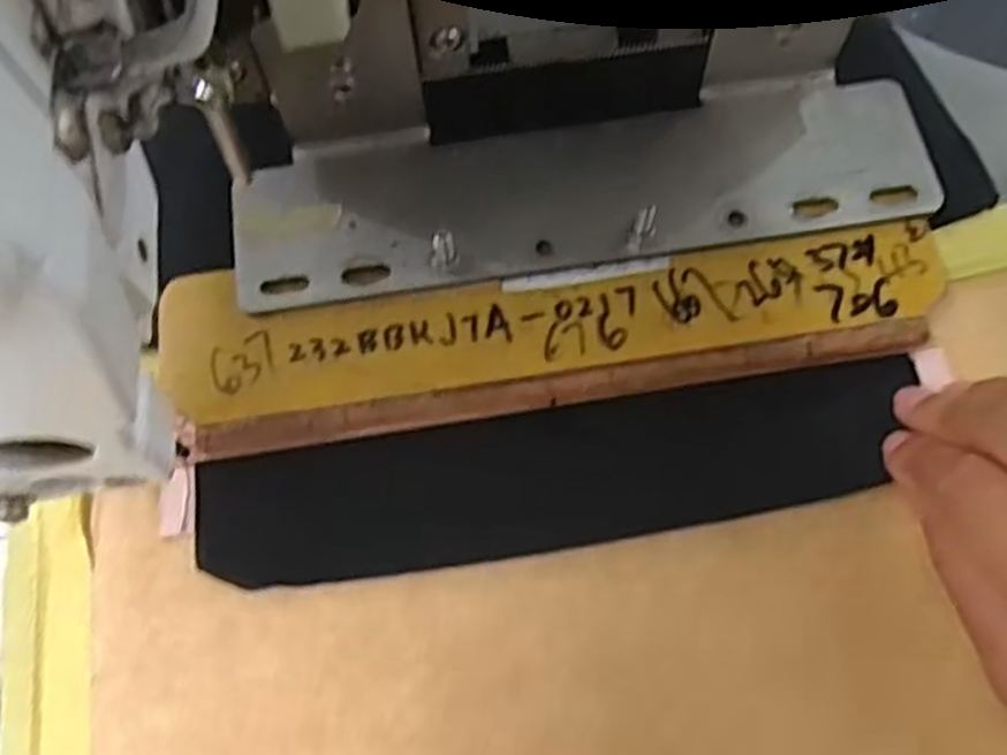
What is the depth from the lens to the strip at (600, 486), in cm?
26.7
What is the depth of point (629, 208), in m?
0.283
